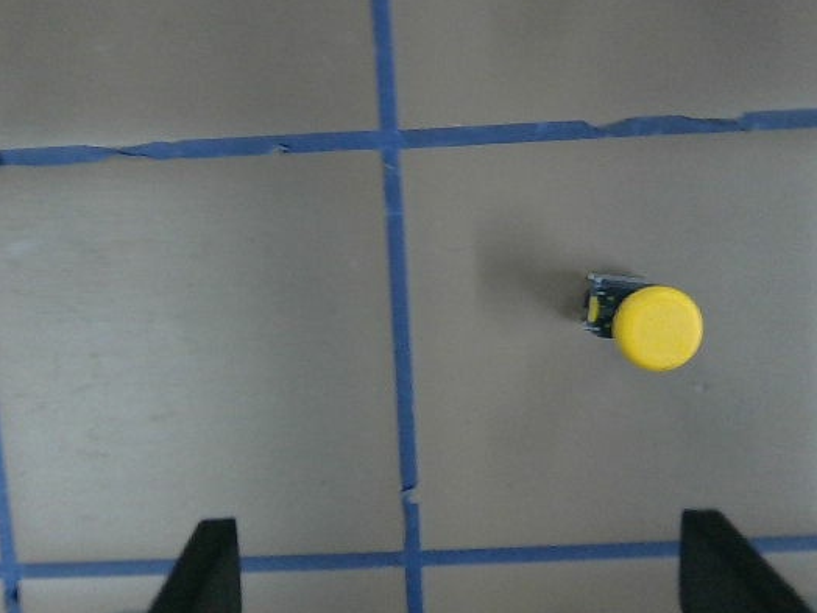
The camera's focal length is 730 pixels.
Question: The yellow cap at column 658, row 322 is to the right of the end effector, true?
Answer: Yes

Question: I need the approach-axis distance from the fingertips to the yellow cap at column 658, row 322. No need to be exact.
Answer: 0.16 meters more.

